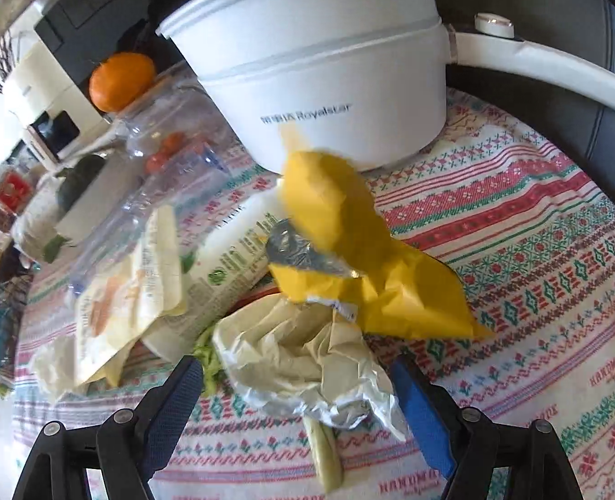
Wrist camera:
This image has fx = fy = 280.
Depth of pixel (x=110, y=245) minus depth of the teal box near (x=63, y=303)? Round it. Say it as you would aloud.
not in this picture
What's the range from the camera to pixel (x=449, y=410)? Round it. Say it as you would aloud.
seven centimetres
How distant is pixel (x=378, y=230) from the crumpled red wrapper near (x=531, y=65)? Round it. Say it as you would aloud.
crumpled red wrapper not found
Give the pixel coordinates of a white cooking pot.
(x=323, y=78)
